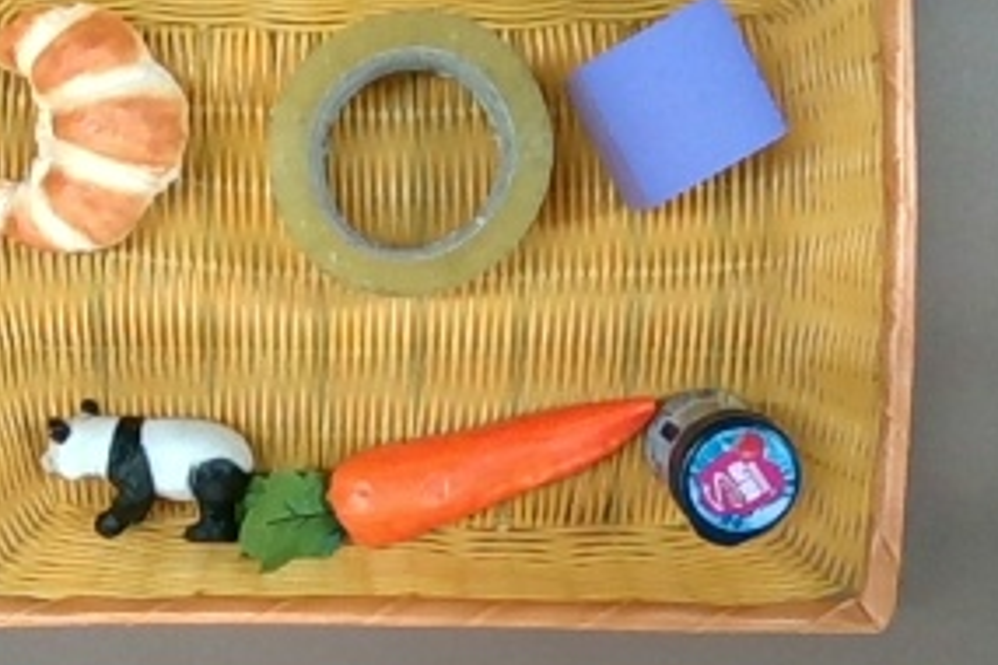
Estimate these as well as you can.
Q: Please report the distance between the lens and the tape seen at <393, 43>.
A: 52.6 cm or so.
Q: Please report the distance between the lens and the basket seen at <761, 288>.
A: 58.1 cm or so.
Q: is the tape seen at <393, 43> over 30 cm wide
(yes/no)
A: No
